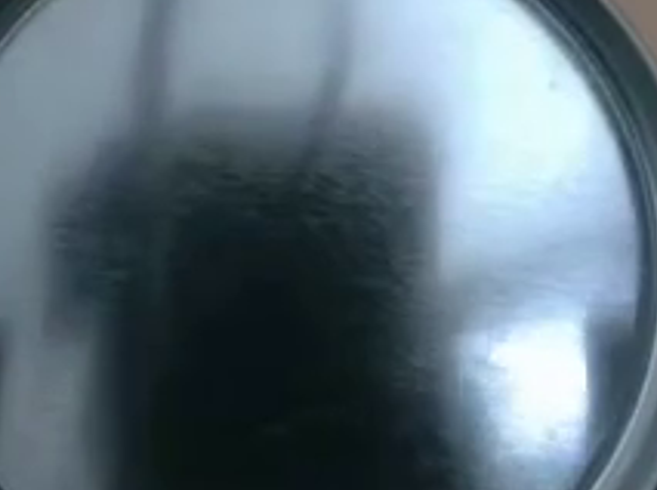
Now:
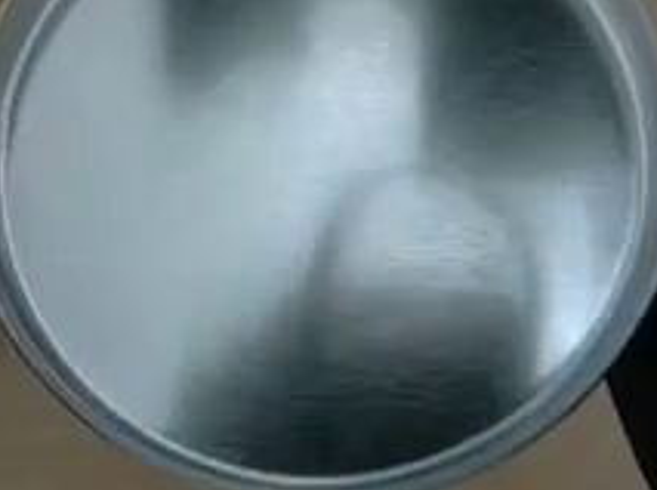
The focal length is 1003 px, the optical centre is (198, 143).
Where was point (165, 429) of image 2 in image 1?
moved
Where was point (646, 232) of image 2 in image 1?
moved
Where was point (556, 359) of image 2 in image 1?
moved
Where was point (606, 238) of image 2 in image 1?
moved
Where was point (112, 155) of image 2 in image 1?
out of view
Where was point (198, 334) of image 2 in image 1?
out of view
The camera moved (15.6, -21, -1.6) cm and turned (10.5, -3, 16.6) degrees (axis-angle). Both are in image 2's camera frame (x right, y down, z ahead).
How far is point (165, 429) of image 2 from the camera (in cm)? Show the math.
In image 1: it moved, so can't triangulate
Estimated depth ≈ 9.0 cm
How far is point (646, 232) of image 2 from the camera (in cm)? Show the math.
In image 1: it moved, so can't triangulate
Estimated depth ≈ 9.0 cm
